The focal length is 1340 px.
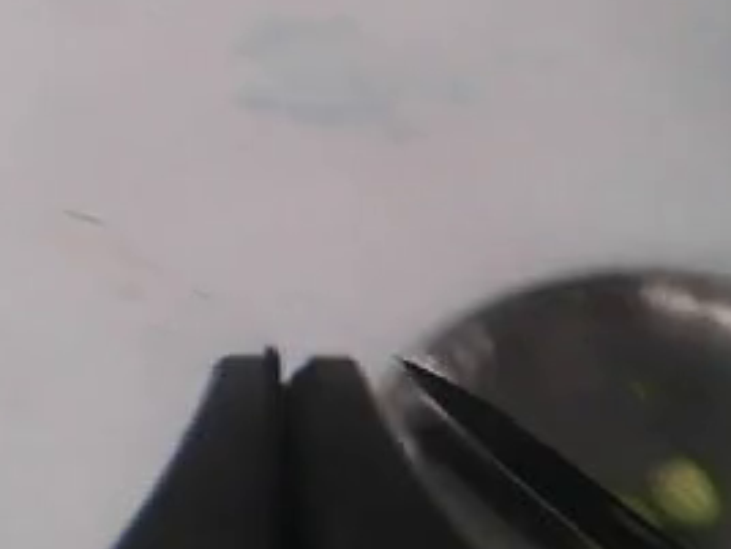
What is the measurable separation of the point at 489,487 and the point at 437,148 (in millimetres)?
148

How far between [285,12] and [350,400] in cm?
50.3

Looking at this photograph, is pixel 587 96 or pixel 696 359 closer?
pixel 696 359

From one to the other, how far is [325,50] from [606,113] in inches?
4.86

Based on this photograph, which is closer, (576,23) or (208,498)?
(208,498)

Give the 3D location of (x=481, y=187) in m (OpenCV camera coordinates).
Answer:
(0.047, -0.036, 0.549)

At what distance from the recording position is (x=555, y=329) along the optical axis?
1.651ft

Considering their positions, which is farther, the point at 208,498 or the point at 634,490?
the point at 634,490

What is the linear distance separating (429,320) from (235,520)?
42.2 centimetres

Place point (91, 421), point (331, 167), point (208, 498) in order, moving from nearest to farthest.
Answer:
point (208, 498), point (91, 421), point (331, 167)

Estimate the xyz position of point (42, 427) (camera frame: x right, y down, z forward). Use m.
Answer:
(-0.113, 0.053, 0.474)

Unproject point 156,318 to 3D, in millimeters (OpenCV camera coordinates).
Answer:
(-77, 16, 500)

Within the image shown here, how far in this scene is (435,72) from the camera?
582mm

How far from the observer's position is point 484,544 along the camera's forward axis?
1.532ft

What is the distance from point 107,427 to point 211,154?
0.414ft

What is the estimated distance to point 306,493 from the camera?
9.4 cm

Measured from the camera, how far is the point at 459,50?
0.591m

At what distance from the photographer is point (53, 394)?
1.576 feet

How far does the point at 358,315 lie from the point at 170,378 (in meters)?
0.074

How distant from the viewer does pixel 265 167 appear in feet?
1.785

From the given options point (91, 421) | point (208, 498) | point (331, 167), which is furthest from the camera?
point (331, 167)

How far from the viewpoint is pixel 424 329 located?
1.669 feet

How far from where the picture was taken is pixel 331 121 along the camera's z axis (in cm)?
56.1
